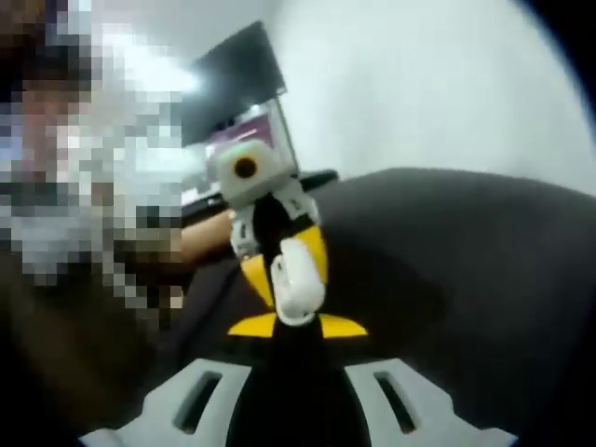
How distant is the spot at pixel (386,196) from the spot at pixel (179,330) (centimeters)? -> 40.9 centimeters
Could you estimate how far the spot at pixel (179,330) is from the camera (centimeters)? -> 14.5 centimeters
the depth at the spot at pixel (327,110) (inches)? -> 39.7 inches
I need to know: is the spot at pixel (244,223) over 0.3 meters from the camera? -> no
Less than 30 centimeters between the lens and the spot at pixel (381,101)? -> no
